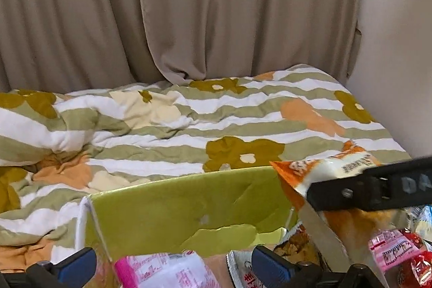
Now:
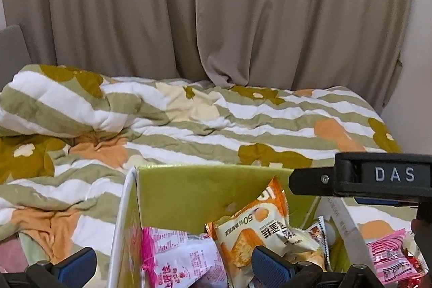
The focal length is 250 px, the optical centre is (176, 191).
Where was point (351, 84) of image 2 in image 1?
[311, 60]
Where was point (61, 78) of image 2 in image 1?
[11, 104]
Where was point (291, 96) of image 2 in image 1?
[252, 82]
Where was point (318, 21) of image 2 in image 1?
[269, 2]
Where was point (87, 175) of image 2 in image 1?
[53, 201]
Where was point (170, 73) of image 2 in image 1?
[124, 79]
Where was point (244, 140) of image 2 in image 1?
[210, 136]
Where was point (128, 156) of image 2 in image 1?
[92, 173]
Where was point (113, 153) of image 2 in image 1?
[77, 173]
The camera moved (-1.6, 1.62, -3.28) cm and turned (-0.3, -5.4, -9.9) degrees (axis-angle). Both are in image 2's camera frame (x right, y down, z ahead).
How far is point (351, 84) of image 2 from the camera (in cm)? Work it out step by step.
In image 1: (311, 60)
Lens distortion: too large to triangulate
Depth ~ 102.2 cm
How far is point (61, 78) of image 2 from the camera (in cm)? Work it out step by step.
In image 1: (11, 104)
Lens distortion: too large to triangulate
Depth ~ 57.7 cm
